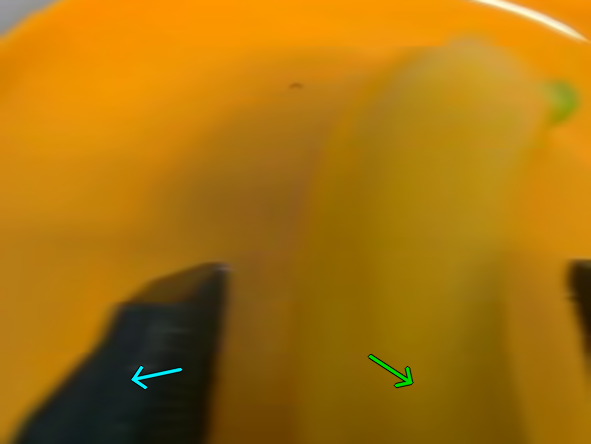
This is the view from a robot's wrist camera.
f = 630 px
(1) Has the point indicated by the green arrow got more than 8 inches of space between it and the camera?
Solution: Nope.
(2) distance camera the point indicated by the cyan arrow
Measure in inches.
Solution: 2.7 inches.
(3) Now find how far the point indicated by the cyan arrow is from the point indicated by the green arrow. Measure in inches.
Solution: 1.5 inches.
